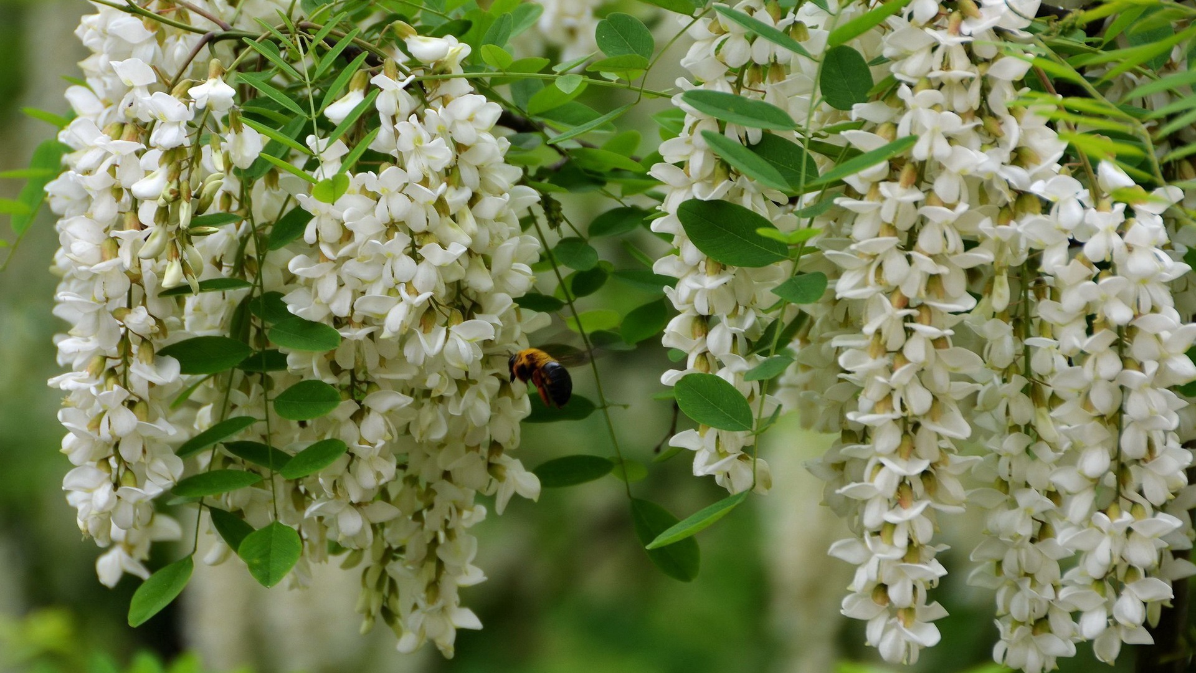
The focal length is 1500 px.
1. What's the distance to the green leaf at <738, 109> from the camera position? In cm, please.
Approximately 40.9 cm
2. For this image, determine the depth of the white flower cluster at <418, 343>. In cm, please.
Approximately 44.1 cm
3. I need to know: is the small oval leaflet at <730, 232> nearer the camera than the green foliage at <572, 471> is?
Yes
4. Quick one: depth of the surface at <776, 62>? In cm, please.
Approximately 43.3 cm
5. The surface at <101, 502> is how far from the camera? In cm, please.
Approximately 43.7 cm
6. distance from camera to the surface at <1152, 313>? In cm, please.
Approximately 39.3 cm
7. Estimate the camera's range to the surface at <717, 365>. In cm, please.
Approximately 43.5 cm
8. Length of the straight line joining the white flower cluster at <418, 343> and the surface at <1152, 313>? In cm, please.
Approximately 20.3 cm
